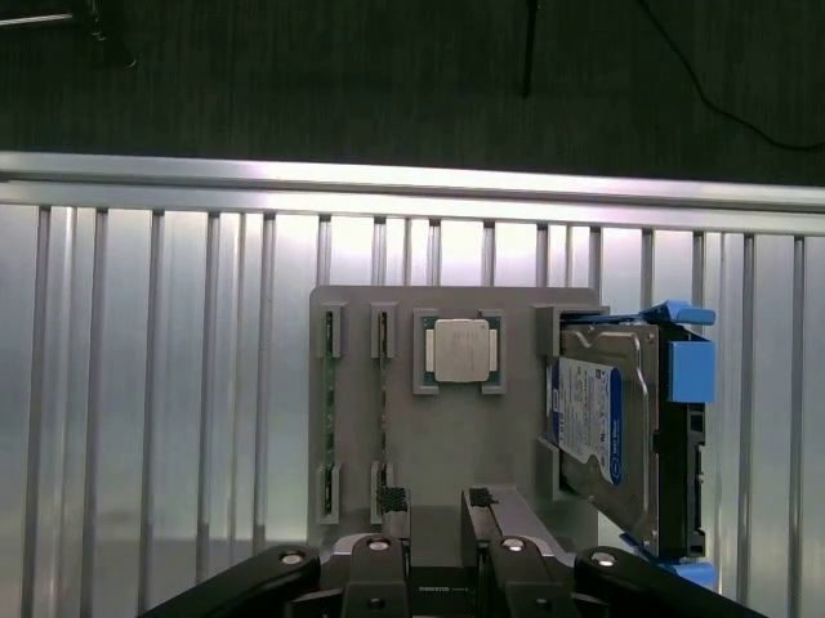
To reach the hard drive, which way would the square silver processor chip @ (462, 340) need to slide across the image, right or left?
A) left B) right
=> B
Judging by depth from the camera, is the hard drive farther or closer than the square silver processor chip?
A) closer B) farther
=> A
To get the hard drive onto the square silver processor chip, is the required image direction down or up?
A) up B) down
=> A
